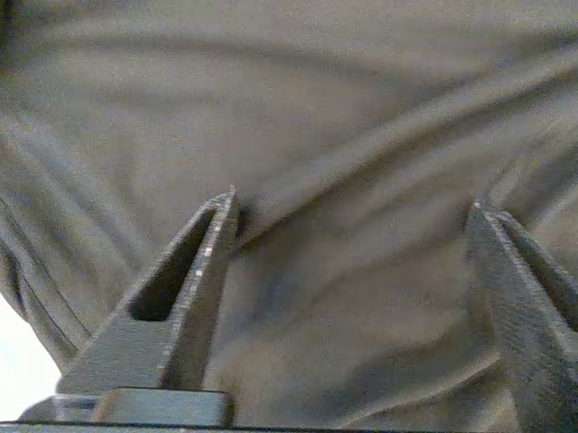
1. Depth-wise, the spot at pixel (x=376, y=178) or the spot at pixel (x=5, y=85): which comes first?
the spot at pixel (x=376, y=178)
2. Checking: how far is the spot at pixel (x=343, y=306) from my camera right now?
about 163 mm
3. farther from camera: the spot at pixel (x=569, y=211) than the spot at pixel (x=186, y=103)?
no
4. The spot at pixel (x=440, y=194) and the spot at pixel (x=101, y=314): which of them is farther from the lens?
the spot at pixel (x=101, y=314)
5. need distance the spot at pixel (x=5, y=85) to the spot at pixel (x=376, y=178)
about 174 mm
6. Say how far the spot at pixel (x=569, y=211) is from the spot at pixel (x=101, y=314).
about 201 mm
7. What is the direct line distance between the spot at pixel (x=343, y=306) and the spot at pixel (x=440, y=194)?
about 60 mm
